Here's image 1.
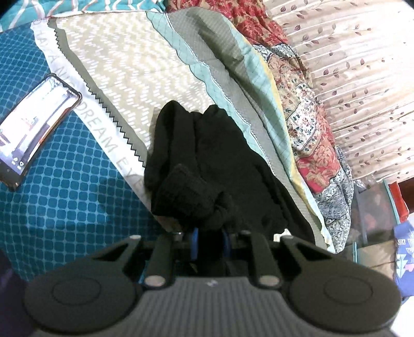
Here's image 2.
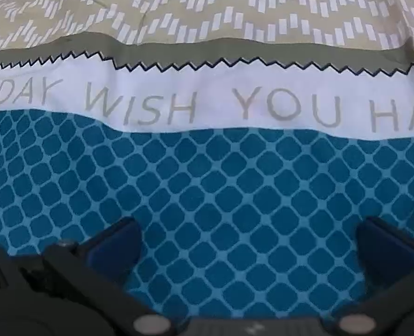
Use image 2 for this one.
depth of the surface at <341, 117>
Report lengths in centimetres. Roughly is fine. 16 centimeters
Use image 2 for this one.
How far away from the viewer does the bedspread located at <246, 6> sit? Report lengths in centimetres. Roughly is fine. 20 centimeters
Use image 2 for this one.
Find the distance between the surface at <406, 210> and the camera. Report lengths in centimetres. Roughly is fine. 13 centimeters
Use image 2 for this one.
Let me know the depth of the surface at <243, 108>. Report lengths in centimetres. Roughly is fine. 17 centimeters
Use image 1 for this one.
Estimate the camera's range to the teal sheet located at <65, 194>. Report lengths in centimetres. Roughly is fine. 17 centimeters
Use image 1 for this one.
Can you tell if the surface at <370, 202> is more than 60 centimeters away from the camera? Yes
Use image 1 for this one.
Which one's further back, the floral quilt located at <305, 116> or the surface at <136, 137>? The floral quilt located at <305, 116>
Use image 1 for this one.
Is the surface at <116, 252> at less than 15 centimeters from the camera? Yes
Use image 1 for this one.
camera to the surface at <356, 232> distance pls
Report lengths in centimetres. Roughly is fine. 104 centimeters
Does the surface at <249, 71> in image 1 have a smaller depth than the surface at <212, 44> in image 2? No
